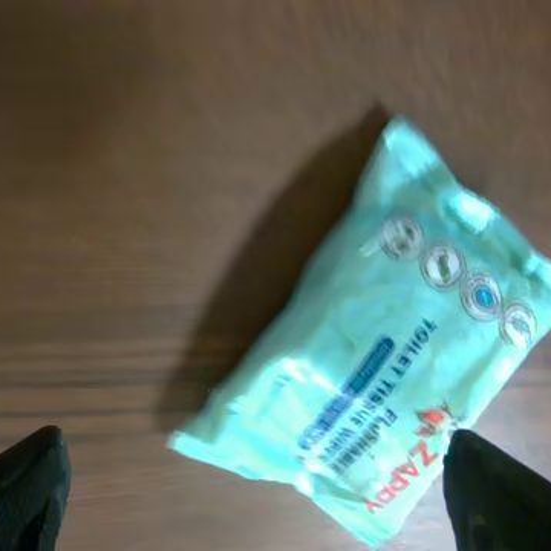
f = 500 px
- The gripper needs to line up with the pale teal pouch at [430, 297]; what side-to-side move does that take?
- Right by 5.2 cm.
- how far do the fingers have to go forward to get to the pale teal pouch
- About 5.9 cm.
